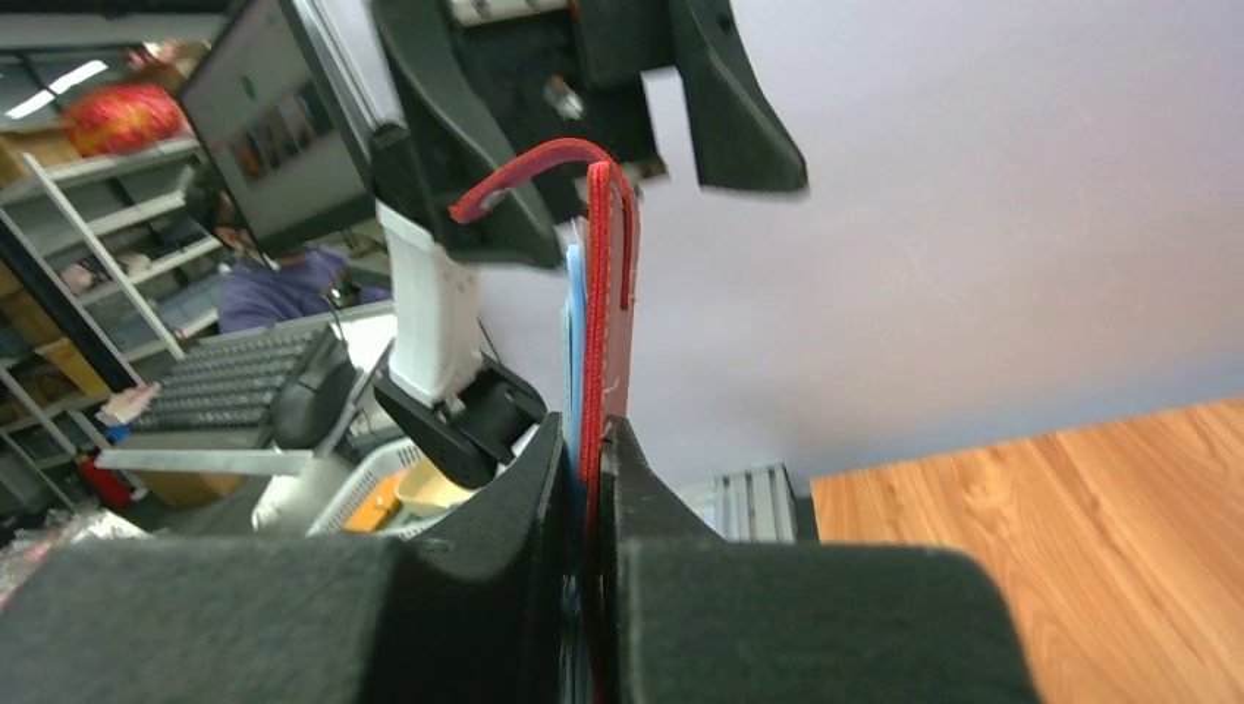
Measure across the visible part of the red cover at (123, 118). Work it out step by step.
Real size ≈ 39.8 cm
Edges: (112, 85), (134, 152)
Size in pixels = √((134 − 112)² + (152 − 85)²) = 71 px
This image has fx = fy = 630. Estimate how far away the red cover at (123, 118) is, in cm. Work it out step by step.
Distance = focal length × real size / size in pixels = 630 × 39.8 / 71 = 353.2 cm
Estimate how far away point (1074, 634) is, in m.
0.499
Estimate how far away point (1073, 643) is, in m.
0.493
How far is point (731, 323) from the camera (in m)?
0.727
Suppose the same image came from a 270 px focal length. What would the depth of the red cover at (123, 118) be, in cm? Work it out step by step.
Distance = focal length × real size / size in pixels = 270 × 39.8 / 71 = 151.4 cm
